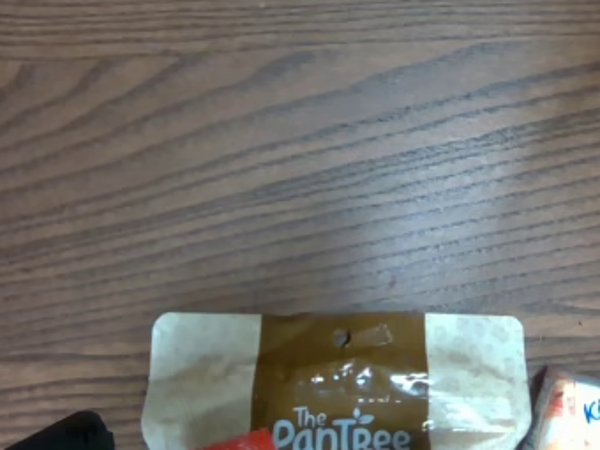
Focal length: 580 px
Along the viewing direction, how far away is pixel (427, 315)?
Answer:
The camera is 0.239 metres from pixel (427, 315).
What's the distance from my viewpoint to pixel (50, 6)?
Answer:
The depth is 0.266 metres.
Pixel (547, 161) and pixel (339, 408): distance?
Answer:
Somewhere around 0.139 metres.
Tell me how far into the scene pixel (447, 27) sits, measured from the camera.
Answer:
Maybe 0.251 metres.
Distance of pixel (547, 161) from the lens?
Answer:
It's roughly 0.242 metres from the lens.
What's the depth to pixel (339, 408)?
Answer:
It's 0.224 metres away.
Between pixel (427, 315) and pixel (50, 6), what's the distance?
Answer:
Approximately 0.206 metres.
does pixel (126, 209) sit further than 0.2 metres away from the lens
Answer:
Yes.
